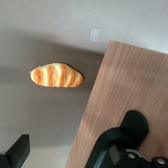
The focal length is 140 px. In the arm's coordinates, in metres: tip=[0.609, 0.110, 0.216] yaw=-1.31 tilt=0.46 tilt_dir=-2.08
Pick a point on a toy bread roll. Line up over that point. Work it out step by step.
Toy bread roll: at (56, 75)
Spot straight below the gripper: (46, 73)
Offset right in the image: about 0.024 m
Offset up in the image: about -0.007 m
Image right, in the arm's axes = (cos(yaw), sin(yaw)) = (cos(-1.31), sin(-1.31)) = (0.258, -0.966)
Image up, in the arm's axes = (-sin(yaw), cos(yaw)) = (0.966, 0.258)
Move = offset right * image right + offset up * image up = 0.024 * (0.258, -0.966) + (-0.007) * (0.966, 0.258) = (-0.001, -0.025) m
New position = tip + move = (0.609, 0.110) + (-0.001, -0.025) = (0.608, 0.085) m
Distance to move = sqrt((-0.001)^2 + (-0.025)^2) = 0.025 m
Lined up before the move (within 0.02 m)? 0.025 >= 0.02, so no
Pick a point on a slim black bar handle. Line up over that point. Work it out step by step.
Slim black bar handle: at (133, 124)
Spot straight below the gripper: (46, 73)
Offset right in the image: about 0.056 m
Offset up in the image: about 0.027 m (as if seen from straight overhead; perspective puts the point's pixel below the landing spot)
Image right, in the arm's axes = (cos(yaw), sin(yaw)) = (cos(-1.31), sin(-1.31)) = (0.258, -0.966)
Image up, in the arm's axes = (-sin(yaw), cos(yaw)) = (0.966, 0.258)
Move = offset right * image right + offset up * image up = 0.056 * (0.258, -0.966) + 0.027 * (0.966, 0.258) = (0.041, -0.047) m
New position = tip + move = (0.609, 0.110) + (0.041, -0.047) = (0.650, 0.063) m
Distance to move = sqrt(0.041^2 + (-0.047)^2) = 0.062 m
Lined up before the move (within 0.02 m)? 0.062 >= 0.02, so no
